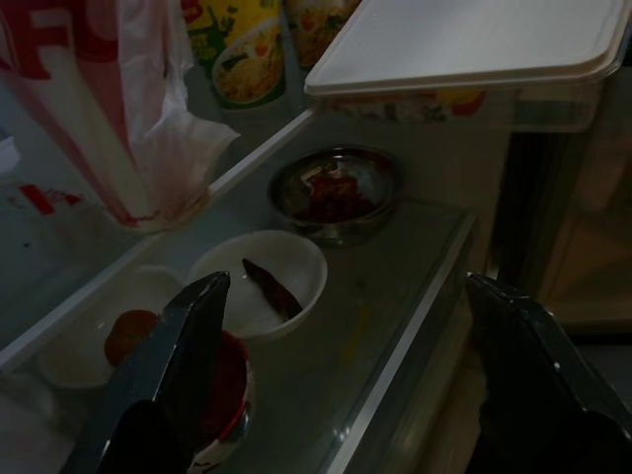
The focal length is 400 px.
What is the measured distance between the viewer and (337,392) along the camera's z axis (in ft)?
1.40

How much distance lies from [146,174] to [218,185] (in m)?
0.07

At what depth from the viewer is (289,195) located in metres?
0.57

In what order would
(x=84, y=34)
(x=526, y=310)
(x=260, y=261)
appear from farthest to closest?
(x=260, y=261)
(x=84, y=34)
(x=526, y=310)

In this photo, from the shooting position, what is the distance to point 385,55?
30.9 cm

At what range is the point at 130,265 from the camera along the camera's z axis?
0.24 metres

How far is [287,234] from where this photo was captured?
52.0cm

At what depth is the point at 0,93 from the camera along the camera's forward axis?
0.685ft

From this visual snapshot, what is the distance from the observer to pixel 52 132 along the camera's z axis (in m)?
0.22

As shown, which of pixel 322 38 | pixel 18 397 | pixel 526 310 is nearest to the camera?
pixel 526 310

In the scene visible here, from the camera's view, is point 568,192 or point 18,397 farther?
point 568,192

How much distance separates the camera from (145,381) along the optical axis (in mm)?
66

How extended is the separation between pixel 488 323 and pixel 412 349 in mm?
372

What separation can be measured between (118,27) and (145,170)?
0.230 feet

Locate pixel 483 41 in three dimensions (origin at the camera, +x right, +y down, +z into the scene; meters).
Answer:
(0.114, -0.134, 0.277)

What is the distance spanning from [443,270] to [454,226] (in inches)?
3.11

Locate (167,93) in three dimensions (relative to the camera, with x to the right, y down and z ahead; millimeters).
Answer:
(-79, -74, 209)

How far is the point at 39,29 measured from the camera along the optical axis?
172 millimetres

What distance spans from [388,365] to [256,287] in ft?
0.64

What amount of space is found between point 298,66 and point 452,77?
19.0cm

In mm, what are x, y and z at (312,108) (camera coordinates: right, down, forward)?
(-6, -109, 343)

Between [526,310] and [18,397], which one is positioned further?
[18,397]

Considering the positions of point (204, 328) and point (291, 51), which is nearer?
point (204, 328)
